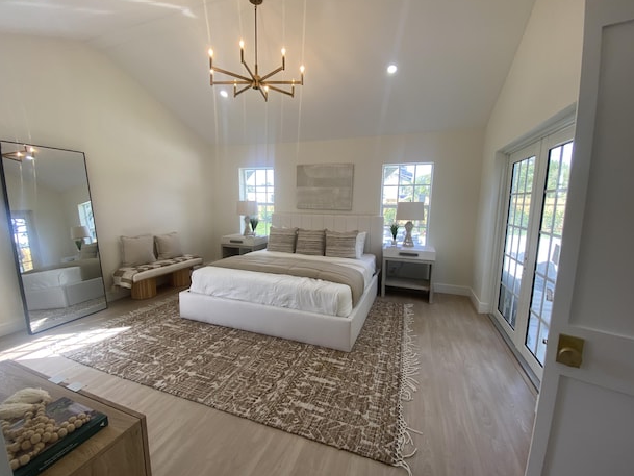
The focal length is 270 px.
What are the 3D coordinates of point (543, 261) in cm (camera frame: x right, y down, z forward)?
(187, 20, 224)

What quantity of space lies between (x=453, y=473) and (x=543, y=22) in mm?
3321

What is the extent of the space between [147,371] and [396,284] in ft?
10.3

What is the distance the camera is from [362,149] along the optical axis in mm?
4393

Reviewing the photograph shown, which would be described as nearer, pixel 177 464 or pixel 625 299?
pixel 625 299

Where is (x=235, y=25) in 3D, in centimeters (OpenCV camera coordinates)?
(-90, -235, 294)

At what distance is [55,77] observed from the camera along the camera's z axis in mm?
3009

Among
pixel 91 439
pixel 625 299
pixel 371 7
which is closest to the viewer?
pixel 625 299

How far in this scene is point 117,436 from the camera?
3.23ft

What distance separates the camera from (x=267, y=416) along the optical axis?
5.93ft

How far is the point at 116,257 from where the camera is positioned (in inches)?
149

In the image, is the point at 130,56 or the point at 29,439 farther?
the point at 130,56

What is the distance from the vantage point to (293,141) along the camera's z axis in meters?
4.73

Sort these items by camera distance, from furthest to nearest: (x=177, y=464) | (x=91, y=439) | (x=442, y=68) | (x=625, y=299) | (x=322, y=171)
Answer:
(x=322, y=171), (x=442, y=68), (x=177, y=464), (x=91, y=439), (x=625, y=299)

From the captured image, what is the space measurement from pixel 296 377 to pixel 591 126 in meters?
2.22

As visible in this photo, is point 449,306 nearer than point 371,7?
No

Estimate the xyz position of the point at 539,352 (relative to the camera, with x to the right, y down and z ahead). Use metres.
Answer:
(1.82, 0.94, 2.23)

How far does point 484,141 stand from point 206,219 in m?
5.00

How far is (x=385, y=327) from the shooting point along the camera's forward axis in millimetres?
3052

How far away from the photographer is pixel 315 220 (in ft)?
15.3

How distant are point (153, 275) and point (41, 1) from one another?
2968 mm

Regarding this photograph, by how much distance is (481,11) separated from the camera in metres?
2.51

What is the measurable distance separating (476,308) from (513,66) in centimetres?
285
